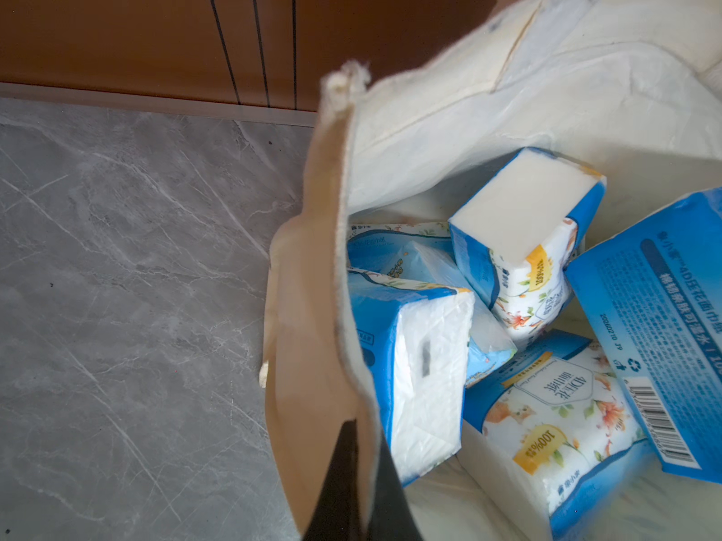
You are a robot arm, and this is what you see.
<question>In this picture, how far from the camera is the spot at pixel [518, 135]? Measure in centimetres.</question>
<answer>20.3 centimeters.</answer>
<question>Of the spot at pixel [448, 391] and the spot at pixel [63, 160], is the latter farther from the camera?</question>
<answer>Yes.</answer>
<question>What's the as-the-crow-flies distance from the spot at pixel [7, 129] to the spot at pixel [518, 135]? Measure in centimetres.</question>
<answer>50.8 centimeters.</answer>
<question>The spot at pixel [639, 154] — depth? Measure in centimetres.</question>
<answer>18.5 centimeters.</answer>
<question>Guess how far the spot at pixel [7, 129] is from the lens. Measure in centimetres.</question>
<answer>33.0 centimeters.</answer>
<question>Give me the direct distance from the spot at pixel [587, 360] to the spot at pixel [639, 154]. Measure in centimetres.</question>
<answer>13.8 centimeters.</answer>
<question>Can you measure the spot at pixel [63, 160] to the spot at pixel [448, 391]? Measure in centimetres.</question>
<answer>44.4 centimeters.</answer>
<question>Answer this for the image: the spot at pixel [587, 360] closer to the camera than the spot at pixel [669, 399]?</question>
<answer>No.</answer>
